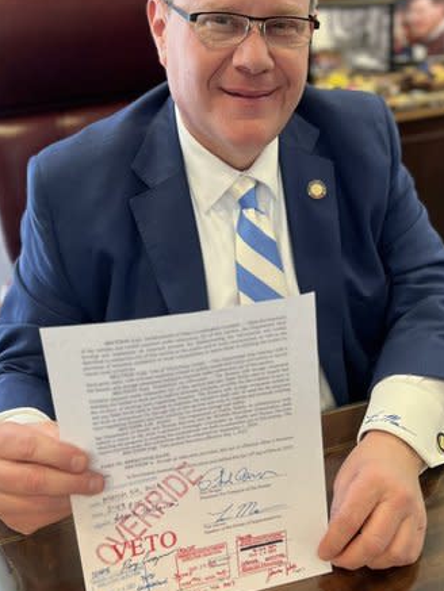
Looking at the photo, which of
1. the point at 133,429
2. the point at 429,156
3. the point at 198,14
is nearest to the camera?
the point at 133,429

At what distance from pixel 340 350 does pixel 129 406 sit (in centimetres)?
50

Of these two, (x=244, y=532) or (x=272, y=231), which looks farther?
(x=272, y=231)

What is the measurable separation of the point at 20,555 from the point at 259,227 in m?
0.49

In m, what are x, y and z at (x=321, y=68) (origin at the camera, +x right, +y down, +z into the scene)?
(0.33, -0.76, 2.15)

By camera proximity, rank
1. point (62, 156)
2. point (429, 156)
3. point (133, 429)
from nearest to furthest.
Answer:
point (133, 429), point (62, 156), point (429, 156)

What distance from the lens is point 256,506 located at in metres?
0.63

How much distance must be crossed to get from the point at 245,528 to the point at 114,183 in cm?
50

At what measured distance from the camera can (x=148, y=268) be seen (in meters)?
0.92

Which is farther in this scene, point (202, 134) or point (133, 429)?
point (202, 134)

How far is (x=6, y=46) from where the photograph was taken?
122 cm

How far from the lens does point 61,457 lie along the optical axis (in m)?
0.57

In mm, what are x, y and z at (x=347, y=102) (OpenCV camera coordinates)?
(207, -319, 1067)

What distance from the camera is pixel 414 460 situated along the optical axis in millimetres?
758

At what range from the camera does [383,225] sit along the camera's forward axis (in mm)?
1043

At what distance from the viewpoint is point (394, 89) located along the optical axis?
6.93 ft

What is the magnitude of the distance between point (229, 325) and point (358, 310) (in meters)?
0.52

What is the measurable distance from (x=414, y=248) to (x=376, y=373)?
246 millimetres

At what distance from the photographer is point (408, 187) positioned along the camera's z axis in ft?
3.51

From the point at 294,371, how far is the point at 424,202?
5.83ft

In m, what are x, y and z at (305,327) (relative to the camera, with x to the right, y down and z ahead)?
(0.07, 0.03, 0.57)

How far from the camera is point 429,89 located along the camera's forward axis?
2.15 m

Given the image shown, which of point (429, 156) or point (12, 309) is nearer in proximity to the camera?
point (12, 309)
